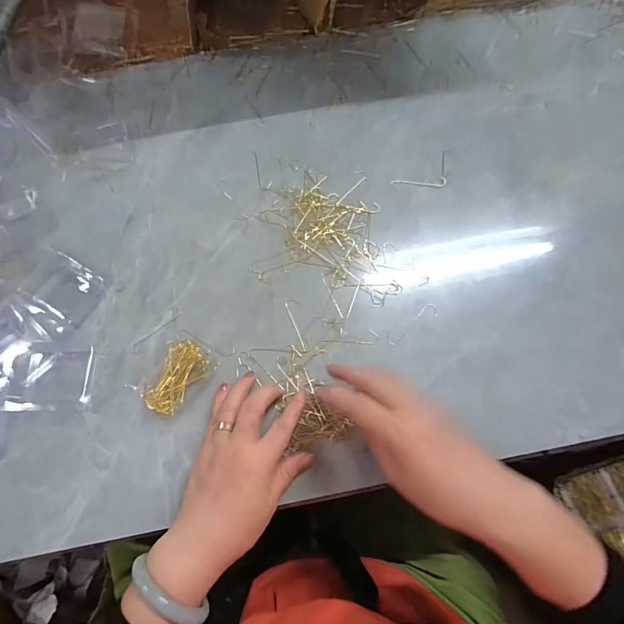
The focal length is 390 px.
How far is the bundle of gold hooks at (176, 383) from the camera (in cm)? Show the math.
Edges: (198, 343), (158, 414)
Physical size ≈ 7.9 cm
Size in the image = √((198 - 158)² + (414 - 343)²) = 81 px
Distance from the camera = focal length × physical size / size in the image = 390 × 7.9 / 81 = 38.0 cm
